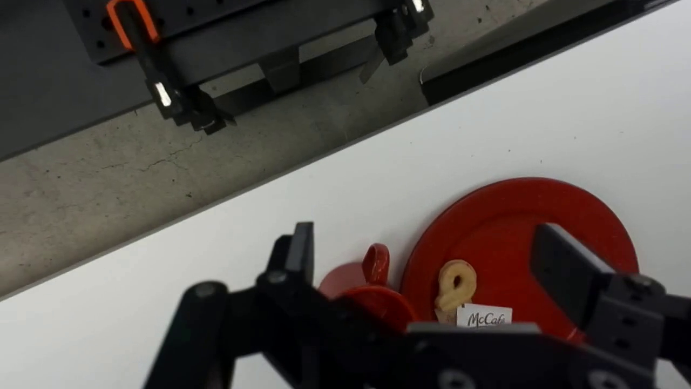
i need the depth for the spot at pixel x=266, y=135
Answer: 1302 millimetres.
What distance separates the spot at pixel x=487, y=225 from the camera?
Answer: 409 millimetres.
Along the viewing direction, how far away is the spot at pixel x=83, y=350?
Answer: 391 millimetres.
